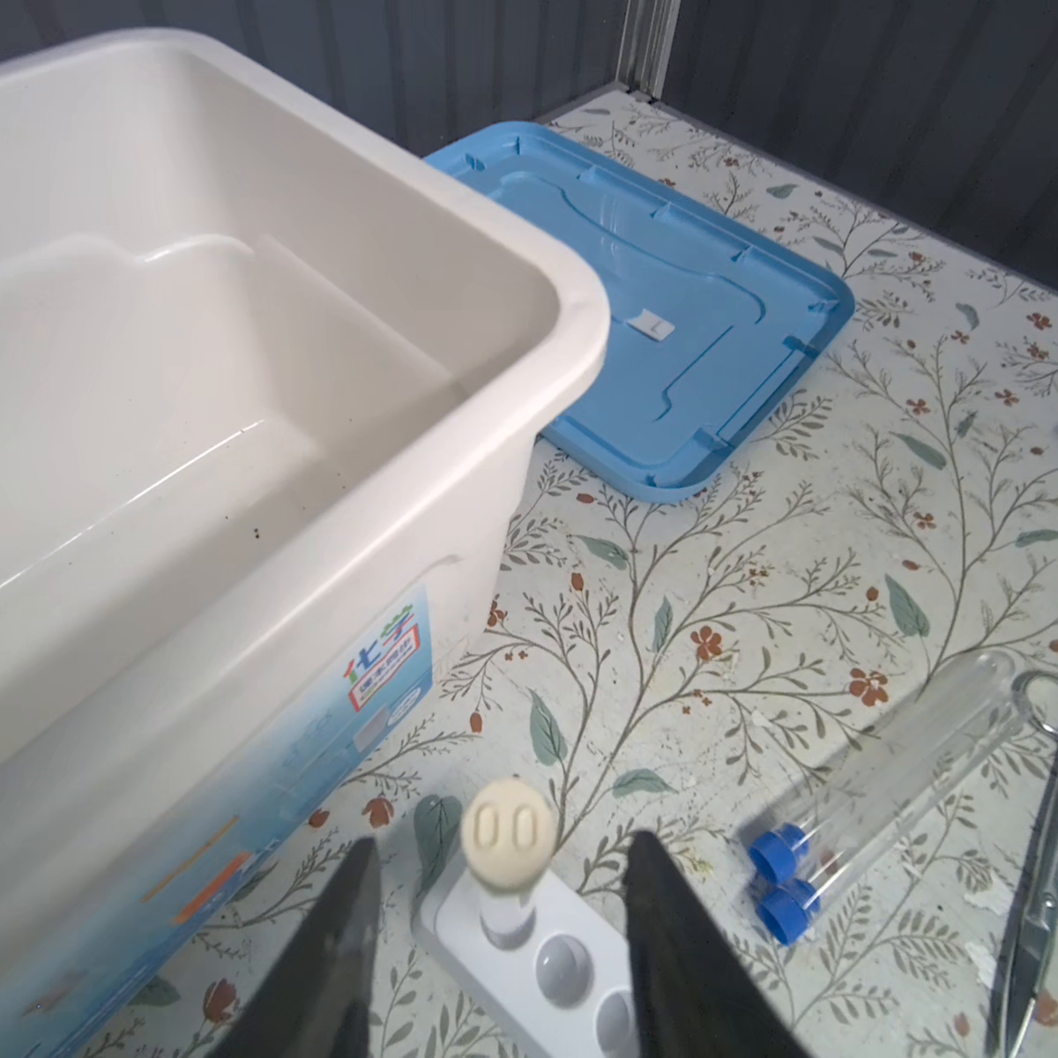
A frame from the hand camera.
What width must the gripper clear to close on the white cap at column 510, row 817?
1.5 centimeters
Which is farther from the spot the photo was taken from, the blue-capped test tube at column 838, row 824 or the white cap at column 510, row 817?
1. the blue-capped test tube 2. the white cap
1. the blue-capped test tube
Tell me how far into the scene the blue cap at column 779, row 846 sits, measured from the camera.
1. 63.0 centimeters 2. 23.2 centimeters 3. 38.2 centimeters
2. 23.2 centimeters
